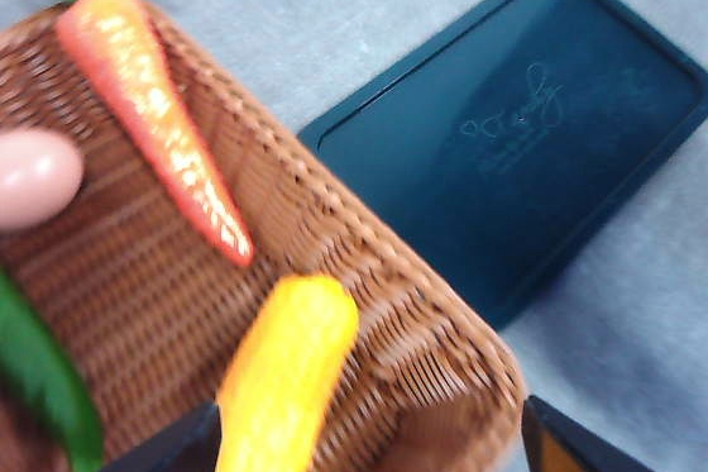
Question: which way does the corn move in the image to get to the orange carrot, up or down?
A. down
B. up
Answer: B. up

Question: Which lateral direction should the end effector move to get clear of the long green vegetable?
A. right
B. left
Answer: A. right

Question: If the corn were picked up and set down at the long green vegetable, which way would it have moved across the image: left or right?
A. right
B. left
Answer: B. left

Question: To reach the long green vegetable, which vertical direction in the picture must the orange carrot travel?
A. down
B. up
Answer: A. down

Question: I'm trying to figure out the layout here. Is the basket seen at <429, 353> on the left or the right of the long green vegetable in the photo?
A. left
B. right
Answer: B. right

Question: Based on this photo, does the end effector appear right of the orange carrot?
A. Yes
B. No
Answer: A. Yes

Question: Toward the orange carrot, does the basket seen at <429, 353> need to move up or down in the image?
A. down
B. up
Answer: B. up

